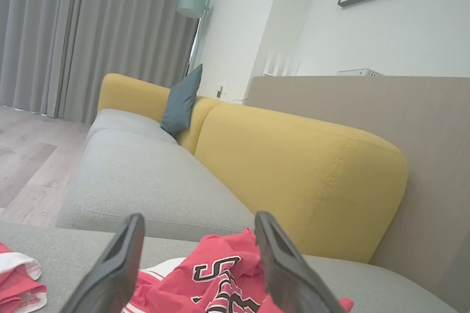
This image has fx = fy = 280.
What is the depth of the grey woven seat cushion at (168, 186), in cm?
92.7
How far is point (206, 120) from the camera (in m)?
1.675
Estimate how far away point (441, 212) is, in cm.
72.9
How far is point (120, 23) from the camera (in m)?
3.269
